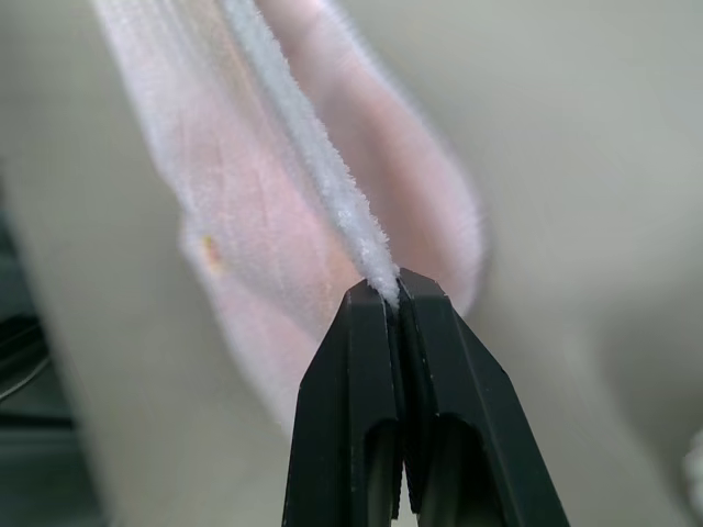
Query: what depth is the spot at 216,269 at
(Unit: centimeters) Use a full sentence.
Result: The spot at 216,269 sits 16 cm from the camera.
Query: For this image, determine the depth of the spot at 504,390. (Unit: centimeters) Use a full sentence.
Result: From where the picture was taken, the spot at 504,390 is about 6 cm away.
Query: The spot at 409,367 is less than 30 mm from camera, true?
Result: no
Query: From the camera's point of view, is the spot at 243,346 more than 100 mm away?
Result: yes
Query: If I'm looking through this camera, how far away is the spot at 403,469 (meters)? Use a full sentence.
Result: The depth of the spot at 403,469 is 0.07 m.
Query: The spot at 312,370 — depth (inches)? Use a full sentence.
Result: The camera sees the spot at 312,370 at a depth of 3 in.
